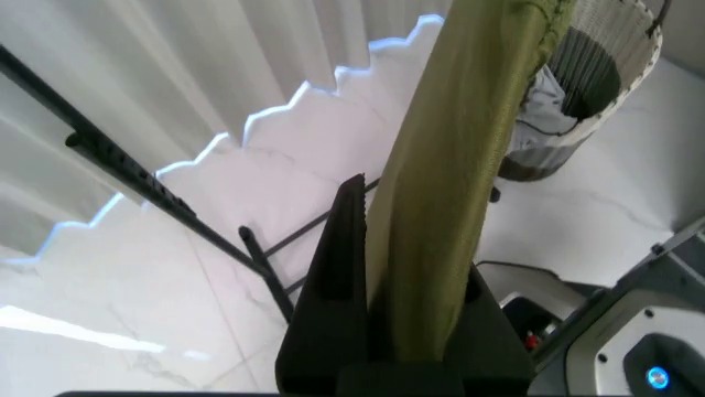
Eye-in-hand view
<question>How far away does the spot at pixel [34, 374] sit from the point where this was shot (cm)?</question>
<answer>106.0</answer>
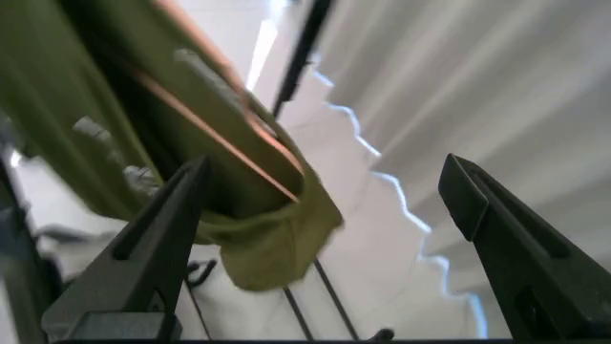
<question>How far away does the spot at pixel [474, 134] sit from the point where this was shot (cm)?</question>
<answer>102.3</answer>
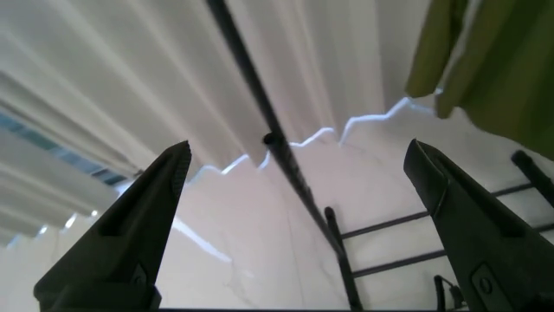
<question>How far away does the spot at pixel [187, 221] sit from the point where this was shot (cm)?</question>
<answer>134.7</answer>
